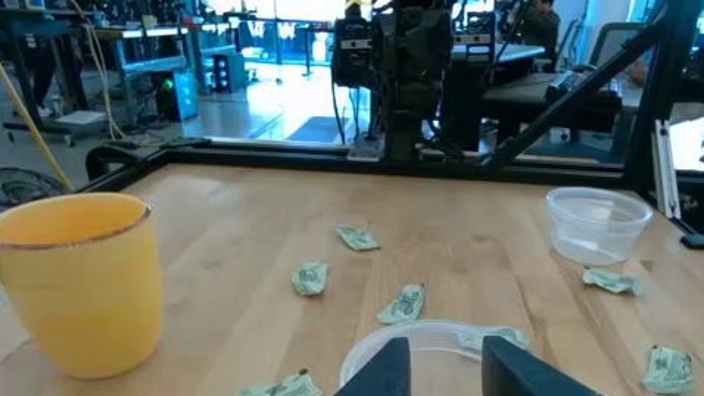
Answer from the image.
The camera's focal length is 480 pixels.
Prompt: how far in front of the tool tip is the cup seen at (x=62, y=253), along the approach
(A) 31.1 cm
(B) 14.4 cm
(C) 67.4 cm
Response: (B) 14.4 cm

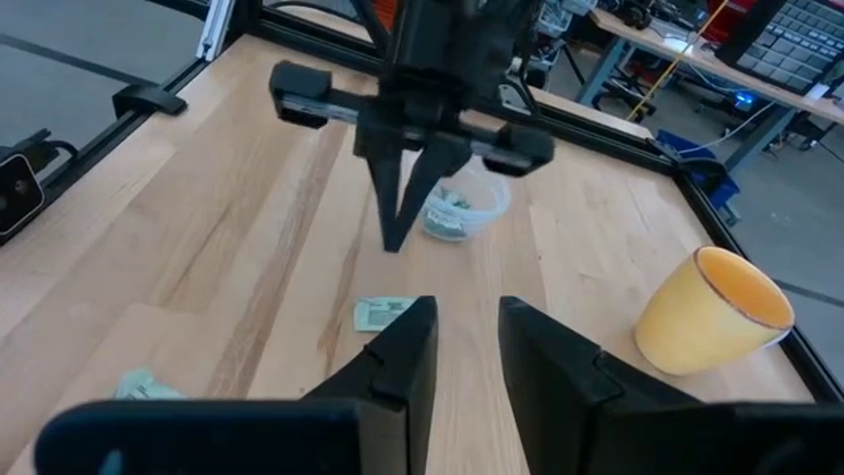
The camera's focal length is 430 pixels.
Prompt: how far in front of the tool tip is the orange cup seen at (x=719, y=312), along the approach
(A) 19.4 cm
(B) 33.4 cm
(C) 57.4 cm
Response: (A) 19.4 cm

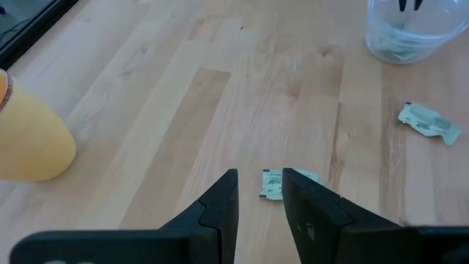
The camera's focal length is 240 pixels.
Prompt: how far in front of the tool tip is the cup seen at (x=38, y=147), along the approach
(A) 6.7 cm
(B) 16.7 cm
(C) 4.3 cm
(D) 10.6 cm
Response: (D) 10.6 cm

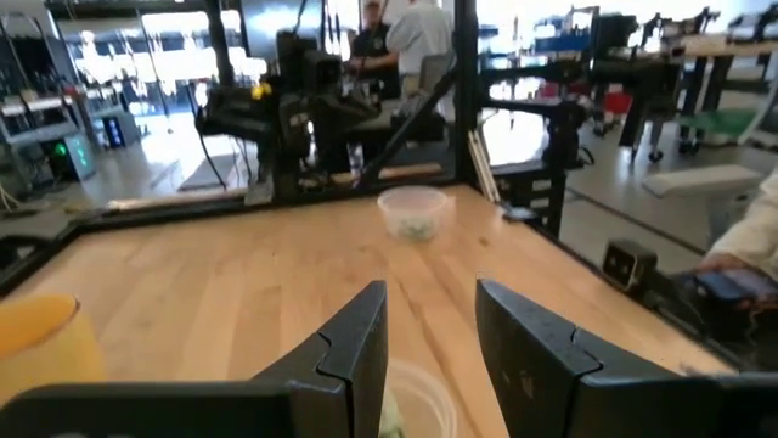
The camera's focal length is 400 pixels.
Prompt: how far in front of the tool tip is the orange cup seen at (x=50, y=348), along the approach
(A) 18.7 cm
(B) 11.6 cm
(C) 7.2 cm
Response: (B) 11.6 cm

